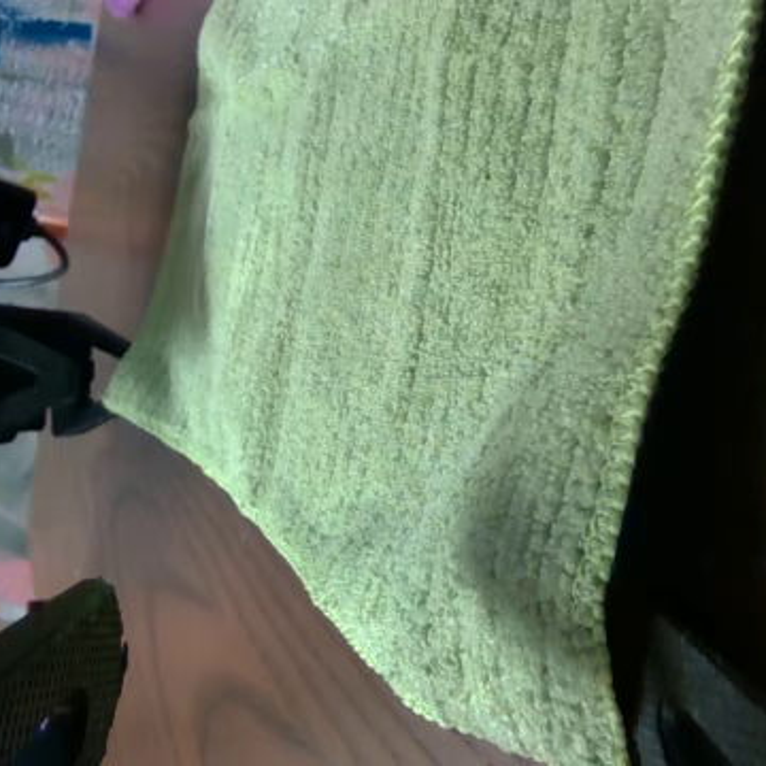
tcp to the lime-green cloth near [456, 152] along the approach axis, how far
3.0 inches
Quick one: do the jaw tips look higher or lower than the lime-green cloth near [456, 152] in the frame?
lower
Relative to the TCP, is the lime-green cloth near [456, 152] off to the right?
yes
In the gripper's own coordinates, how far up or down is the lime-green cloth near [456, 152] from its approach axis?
2.2 inches up
